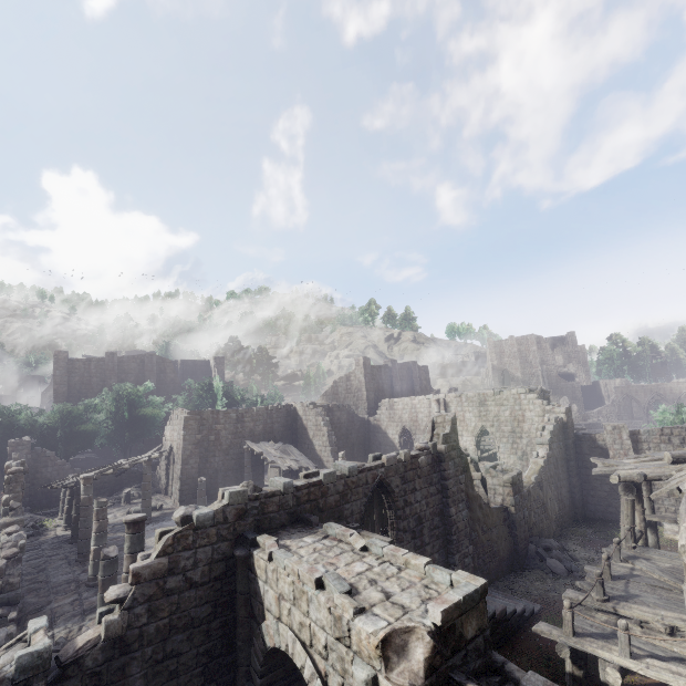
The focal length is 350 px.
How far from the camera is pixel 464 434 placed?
30.9 m

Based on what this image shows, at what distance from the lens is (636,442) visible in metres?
23.6

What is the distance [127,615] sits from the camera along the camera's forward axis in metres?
7.13

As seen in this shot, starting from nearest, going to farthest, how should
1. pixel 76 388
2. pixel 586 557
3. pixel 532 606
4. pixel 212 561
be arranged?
pixel 212 561, pixel 532 606, pixel 586 557, pixel 76 388

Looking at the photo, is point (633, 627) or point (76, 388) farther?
point (76, 388)

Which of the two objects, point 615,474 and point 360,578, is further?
point 615,474

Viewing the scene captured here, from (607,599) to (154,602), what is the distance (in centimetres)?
1195

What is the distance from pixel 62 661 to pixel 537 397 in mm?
28902

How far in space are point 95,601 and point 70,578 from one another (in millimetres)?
3308

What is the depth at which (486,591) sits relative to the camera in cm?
593

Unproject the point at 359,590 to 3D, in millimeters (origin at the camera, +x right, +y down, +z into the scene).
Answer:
(283, 4455, 6290)

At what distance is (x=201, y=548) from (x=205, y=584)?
0.82 m

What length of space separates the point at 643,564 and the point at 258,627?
12617 mm

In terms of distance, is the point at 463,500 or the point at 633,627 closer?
the point at 633,627

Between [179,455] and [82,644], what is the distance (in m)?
21.1

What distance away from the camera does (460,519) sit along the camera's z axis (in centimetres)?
1488

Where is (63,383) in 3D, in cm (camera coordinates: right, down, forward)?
(-3243, 488, 4069)

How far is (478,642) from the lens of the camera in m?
5.64

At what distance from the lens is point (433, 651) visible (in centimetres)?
504

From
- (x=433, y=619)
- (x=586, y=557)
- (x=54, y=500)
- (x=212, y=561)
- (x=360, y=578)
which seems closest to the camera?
(x=433, y=619)

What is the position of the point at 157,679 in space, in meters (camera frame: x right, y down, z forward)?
(-3.90, 7.11, 7.32)

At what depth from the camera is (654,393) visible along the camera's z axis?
198 feet

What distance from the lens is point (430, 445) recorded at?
48.8 ft
